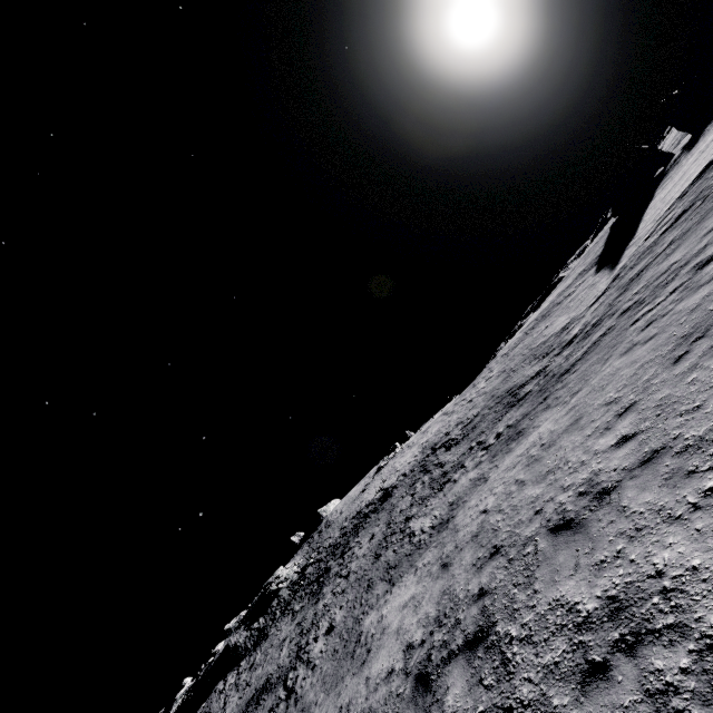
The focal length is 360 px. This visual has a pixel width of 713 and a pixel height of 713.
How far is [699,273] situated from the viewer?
8.88 m

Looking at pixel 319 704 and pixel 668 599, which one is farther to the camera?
pixel 319 704

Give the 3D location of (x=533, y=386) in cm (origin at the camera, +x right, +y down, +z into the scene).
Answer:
(934, 156, 1886)

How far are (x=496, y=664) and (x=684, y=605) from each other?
3.05 metres

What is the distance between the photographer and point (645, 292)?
11844mm

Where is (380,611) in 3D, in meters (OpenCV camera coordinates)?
(0.96, 10.16, 14.23)

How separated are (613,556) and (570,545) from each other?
3.52 feet

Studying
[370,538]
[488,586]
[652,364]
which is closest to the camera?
[488,586]

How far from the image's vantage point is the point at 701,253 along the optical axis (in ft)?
32.1

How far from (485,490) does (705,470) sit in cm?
929

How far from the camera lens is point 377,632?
12.6 metres

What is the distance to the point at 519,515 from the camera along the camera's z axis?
8.24 metres

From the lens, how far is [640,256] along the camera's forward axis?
17.0 metres

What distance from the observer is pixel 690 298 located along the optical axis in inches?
325

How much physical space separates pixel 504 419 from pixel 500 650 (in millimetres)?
15039

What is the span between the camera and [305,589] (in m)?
36.0

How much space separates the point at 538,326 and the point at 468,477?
21.8 meters

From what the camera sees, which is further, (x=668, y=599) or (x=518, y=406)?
(x=518, y=406)

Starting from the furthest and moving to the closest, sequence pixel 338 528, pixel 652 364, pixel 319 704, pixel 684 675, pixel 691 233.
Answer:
pixel 338 528 → pixel 319 704 → pixel 691 233 → pixel 652 364 → pixel 684 675

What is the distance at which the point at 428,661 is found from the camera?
7270mm

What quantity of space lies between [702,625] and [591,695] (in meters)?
1.32

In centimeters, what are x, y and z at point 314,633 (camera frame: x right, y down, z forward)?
(-248, 1644, 2117)

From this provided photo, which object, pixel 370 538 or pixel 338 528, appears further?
pixel 338 528
